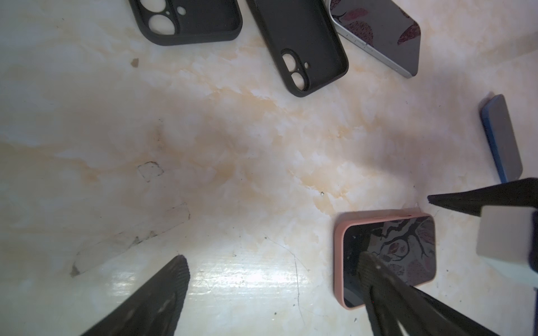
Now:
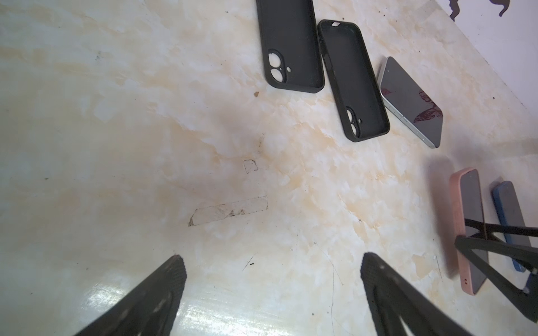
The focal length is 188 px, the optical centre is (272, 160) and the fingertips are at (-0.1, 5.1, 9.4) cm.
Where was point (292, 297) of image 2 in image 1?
[245, 305]
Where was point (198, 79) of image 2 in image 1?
[22, 63]
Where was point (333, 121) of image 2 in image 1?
[268, 75]
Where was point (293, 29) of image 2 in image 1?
out of view
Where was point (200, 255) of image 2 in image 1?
[102, 306]
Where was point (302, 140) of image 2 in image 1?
[225, 113]
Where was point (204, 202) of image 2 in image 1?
[88, 240]
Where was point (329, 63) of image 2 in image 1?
out of view
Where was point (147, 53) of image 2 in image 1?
out of view
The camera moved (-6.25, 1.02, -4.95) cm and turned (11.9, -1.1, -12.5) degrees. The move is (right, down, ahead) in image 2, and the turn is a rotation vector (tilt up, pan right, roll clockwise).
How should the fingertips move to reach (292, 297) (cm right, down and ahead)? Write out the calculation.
Same point in image 1: (245, 305)
Lens distortion: small
With the camera's turn undone = (245, 305) rotated by (-11.9, 1.1, 12.5) degrees = (201, 367)
Parallax in x = 201 - 292 = -91 px
Pixels from centre = 201 - 272 = -71 px
Depth = (focal length · move right - pixels from centre · move ahead) / parallax = (188 · (-6.25) - (-71) · (-4.95)) / (-91) = (-1175 - 351.45) / (-91) = -1526.45 / (-91) = 16.8 cm
Right of the camera ≈ 1.8 cm
Down from the camera ≈ 11.5 cm
From the fingertips = (right, down, depth) - fingertips = (1.8, 11.5, 16.8) - (-0.1, 5.1, 9.4) = (1.9, 6.4, 7.4) cm
Between the fingers? no
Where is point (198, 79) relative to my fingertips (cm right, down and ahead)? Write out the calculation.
Same point in image 1: (22, 63)
Lens distortion: small
With the camera's turn undone = (22, 63) rotated by (-11.9, 1.1, 12.5) degrees = (75, 66)
Parallax in x = 75 - 198 = -123 px
Pixels from centre = 75 - 272 = -197 px
Depth = (focal length · move right - pixels from centre · move ahead) / parallax = (188 · (-6.25) - (-197) · (-4.95)) / (-123) = (-1175 - 975.15) / (-123) = -2150.15 / (-123) = 17.5 cm
Right of the camera ≈ -6.9 cm
Down from the camera ≈ -7.0 cm
From the fingertips = (right, down, depth) - fingertips = (-6.9, -7.0, 17.5) - (-0.1, 5.1, 9.4) = (-6.8, -12.1, 8.1) cm
Between the fingers? no
